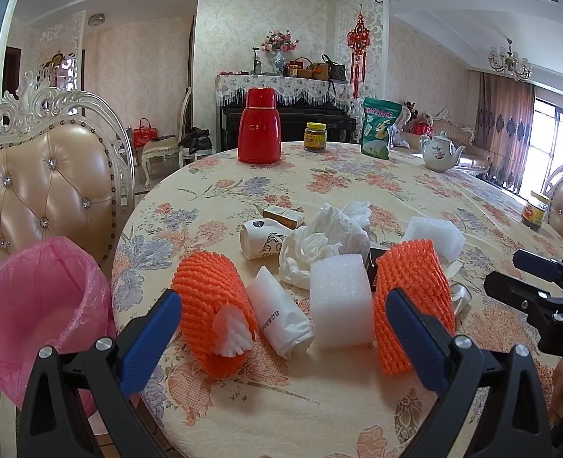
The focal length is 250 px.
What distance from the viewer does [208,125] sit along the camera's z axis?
251.4 cm

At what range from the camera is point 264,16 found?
82.05 inches

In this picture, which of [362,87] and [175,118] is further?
[175,118]

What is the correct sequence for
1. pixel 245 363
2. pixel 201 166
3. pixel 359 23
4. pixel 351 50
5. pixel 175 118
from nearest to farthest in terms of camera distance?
pixel 245 363 → pixel 201 166 → pixel 359 23 → pixel 351 50 → pixel 175 118

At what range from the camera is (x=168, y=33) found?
261.2cm

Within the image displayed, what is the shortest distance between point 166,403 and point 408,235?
15.40 inches

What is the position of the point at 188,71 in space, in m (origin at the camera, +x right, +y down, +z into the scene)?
(-1.459, -2.438, 3.086)

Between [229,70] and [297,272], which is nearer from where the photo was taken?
[297,272]

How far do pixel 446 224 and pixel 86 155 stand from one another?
0.739m

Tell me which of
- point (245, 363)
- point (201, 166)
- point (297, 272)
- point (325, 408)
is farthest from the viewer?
point (201, 166)

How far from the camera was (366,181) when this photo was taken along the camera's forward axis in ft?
2.151

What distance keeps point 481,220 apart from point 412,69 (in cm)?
419.0

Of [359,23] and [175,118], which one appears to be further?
[175,118]

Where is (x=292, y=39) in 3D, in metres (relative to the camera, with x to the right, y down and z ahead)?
(0.120, -2.115, 2.164)

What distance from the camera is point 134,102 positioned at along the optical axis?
2.989m

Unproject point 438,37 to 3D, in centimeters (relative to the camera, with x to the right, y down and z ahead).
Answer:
(286.8, -346.2, 274.3)

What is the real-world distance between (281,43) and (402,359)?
9.569 feet

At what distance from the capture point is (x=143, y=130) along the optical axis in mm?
3119

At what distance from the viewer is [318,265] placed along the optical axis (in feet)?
0.756

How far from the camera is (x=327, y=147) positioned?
101.1 cm

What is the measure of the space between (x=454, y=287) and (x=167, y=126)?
4093mm

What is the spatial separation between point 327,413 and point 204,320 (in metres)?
0.123

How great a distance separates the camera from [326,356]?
0.677ft
